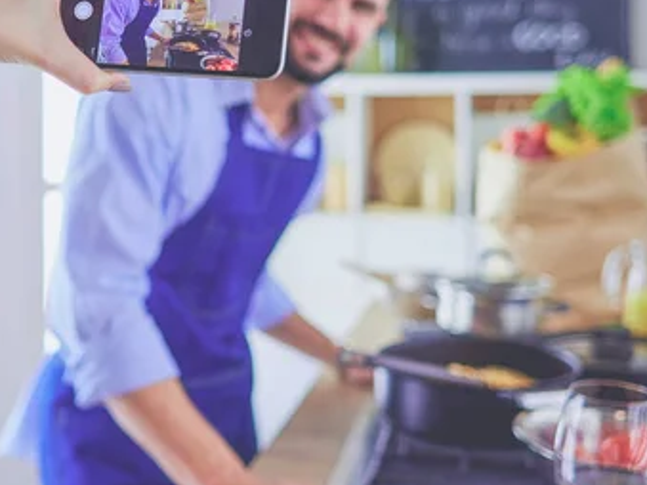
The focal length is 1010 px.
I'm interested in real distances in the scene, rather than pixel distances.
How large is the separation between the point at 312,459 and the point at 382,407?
0.08 m

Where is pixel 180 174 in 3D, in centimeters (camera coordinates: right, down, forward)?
(-15, -7, 102)

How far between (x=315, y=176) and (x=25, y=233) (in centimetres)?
46

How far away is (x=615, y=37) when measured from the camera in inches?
109

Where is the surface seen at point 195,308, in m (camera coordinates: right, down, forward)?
(-0.15, 0.07, 1.14)

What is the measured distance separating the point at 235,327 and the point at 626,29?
192 centimetres

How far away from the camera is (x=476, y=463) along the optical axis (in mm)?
931

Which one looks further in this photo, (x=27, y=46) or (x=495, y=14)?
(x=495, y=14)

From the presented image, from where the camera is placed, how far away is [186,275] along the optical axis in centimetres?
112

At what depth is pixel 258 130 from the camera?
3.83 ft

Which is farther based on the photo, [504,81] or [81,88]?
[504,81]

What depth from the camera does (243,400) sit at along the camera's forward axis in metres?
1.23

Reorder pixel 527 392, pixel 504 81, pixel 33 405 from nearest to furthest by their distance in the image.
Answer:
pixel 527 392 < pixel 33 405 < pixel 504 81

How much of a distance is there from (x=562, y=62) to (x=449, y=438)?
2.04 metres

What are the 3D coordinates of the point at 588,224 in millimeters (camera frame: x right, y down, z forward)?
(511, -36, 1991)

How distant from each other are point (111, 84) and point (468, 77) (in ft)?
7.64

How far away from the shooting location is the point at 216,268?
3.76 feet

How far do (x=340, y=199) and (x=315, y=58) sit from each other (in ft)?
5.43

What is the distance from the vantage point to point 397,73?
2842 millimetres

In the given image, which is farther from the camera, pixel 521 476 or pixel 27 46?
pixel 521 476

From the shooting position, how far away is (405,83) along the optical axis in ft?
9.05

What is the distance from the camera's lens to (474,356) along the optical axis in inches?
43.8

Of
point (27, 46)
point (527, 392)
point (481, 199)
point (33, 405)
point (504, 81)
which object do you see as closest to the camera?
point (27, 46)
